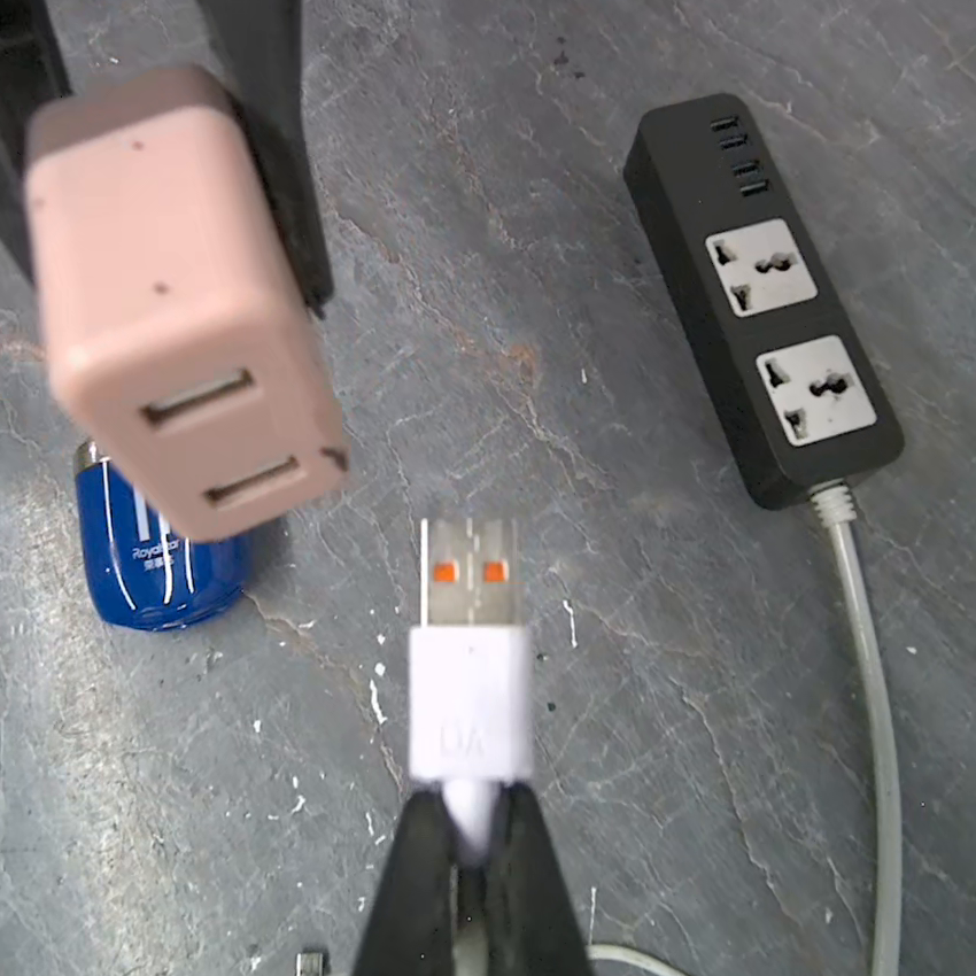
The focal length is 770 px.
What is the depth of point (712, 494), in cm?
29.8
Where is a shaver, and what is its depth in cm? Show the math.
Position in the image: (156, 562)
Endpoints: (79, 522), (226, 610)
Size in pixels = √((226 - 79)² + (610 - 522)²) = 171 px
Physical size ≈ 5.7 cm
Distance = focal length × physical size / size in pixels = 770 × 5.7 / 171 = 25.7 cm
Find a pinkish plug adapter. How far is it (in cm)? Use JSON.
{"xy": [175, 300], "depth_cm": 7.8}
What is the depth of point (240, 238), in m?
0.08
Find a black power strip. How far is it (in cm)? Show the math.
Position in the image: (757, 300)
Endpoints: (659, 108), (834, 480)
Size in pixels = √((834 - 659)² + (480 - 108)²) = 411 px
Physical size ≈ 15.6 cm
Distance = focal length × physical size / size in pixels = 770 × 15.6 / 411 = 29.2 cm
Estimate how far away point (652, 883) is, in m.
0.25
